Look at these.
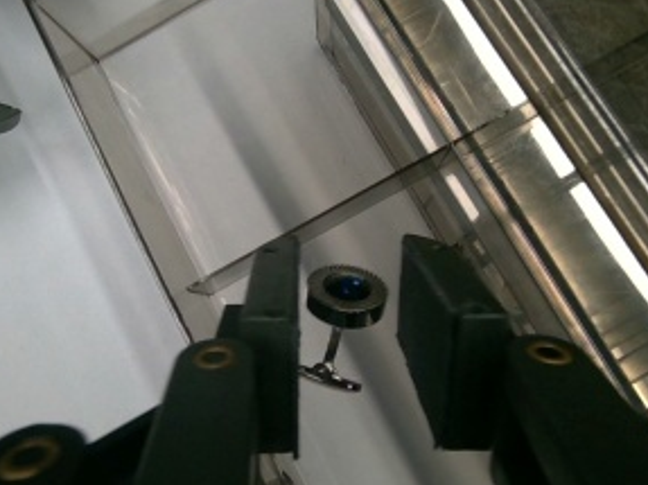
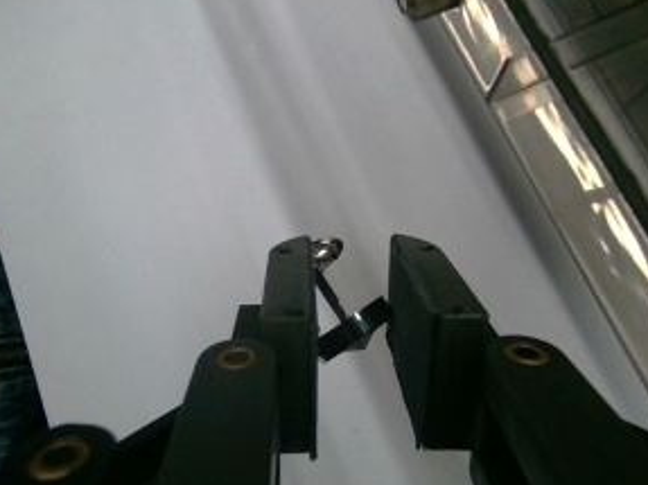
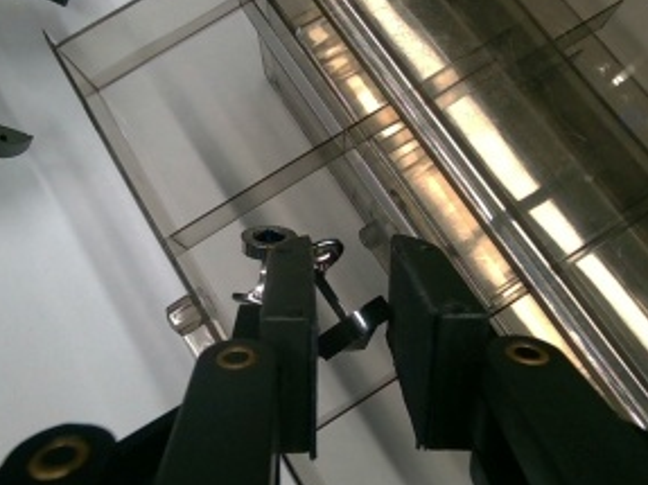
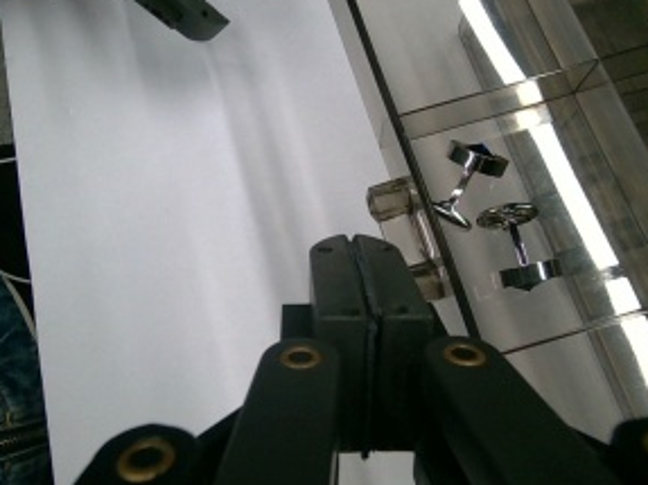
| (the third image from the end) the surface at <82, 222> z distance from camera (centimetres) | 17.9 |
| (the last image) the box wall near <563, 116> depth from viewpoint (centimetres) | 18.5 |
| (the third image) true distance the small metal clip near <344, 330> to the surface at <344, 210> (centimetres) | 15.2 |
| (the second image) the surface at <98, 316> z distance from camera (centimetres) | 17.2 |
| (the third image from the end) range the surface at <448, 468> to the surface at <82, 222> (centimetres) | 15.4 |
